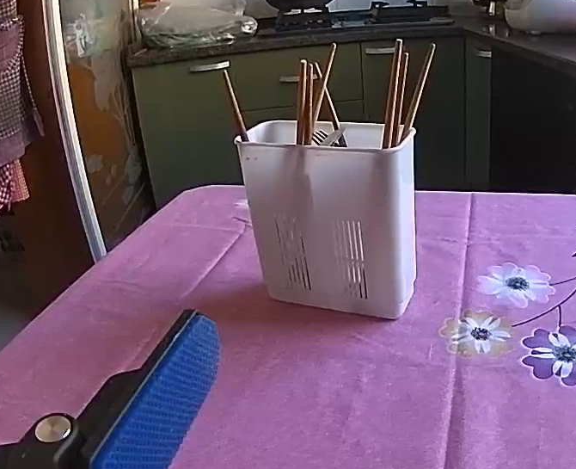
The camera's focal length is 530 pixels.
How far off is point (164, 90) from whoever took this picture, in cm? Looks like 191.2cm.
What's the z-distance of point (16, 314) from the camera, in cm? It's about 186.3cm away.
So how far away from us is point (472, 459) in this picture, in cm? Point (472, 459) sits about 30.4cm away.
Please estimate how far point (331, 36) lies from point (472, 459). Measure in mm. Straight line: 1733mm.
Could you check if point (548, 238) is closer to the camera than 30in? yes
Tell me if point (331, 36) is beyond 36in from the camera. yes
